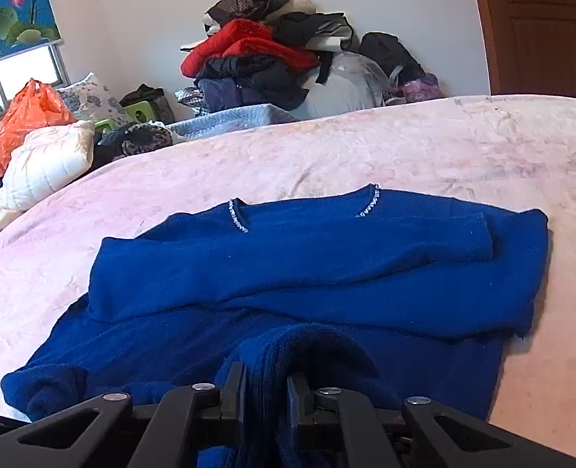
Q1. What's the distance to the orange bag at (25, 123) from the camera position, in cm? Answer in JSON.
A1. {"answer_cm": 115.6}

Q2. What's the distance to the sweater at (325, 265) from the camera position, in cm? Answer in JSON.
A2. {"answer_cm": 34.8}

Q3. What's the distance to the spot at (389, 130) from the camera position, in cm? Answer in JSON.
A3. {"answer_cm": 68.4}

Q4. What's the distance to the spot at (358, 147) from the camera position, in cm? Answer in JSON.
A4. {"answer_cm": 63.8}

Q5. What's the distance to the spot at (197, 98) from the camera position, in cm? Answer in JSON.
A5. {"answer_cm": 197.9}

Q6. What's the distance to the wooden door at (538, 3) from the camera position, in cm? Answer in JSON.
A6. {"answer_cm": 173.6}

